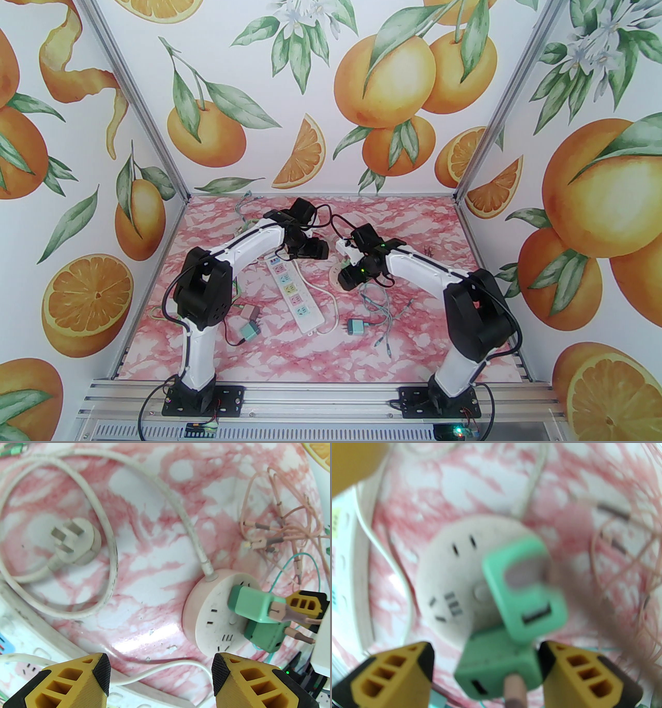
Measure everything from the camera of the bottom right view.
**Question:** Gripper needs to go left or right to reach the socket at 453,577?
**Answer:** left

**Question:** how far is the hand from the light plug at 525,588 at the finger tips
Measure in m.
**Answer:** around 0.046 meters

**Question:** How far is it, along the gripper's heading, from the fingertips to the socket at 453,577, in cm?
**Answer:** around 4.0 centimeters

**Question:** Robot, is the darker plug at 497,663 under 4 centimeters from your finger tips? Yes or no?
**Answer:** yes

